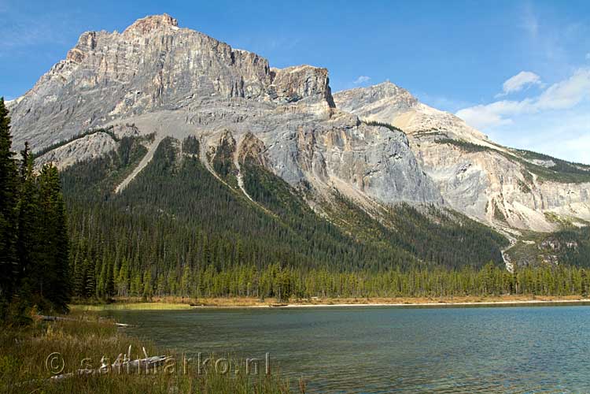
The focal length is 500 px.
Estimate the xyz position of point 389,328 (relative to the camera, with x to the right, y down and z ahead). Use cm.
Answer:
(1348, 1874, 7150)

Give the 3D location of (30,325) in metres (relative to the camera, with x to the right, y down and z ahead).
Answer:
(-17.07, 8.24, 32.41)

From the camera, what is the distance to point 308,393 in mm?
28031

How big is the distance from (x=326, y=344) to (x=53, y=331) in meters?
28.4

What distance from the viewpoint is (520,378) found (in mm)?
34344

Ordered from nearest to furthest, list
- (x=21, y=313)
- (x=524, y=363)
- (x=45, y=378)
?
1. (x=45, y=378)
2. (x=21, y=313)
3. (x=524, y=363)

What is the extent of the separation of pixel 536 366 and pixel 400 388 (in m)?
15.1

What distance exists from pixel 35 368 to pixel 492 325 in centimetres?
6947

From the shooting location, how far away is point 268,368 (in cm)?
2267

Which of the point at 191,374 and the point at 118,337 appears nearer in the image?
the point at 191,374

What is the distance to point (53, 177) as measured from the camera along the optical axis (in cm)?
6819

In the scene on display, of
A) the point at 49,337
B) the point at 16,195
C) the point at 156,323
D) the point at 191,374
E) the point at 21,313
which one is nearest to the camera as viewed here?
the point at 191,374

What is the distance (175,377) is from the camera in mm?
22109

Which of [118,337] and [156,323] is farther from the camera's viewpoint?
[156,323]

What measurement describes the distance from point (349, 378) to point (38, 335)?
19.5 meters

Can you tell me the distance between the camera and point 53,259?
197 ft

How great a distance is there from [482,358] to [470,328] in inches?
1218

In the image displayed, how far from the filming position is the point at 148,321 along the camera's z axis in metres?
75.9

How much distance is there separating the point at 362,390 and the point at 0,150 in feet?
121

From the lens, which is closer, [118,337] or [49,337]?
[49,337]

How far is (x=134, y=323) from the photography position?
70.9 metres

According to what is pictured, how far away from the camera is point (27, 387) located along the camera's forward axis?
1658 centimetres

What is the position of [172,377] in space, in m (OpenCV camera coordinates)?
(-5.33, 7.87, 21.92)
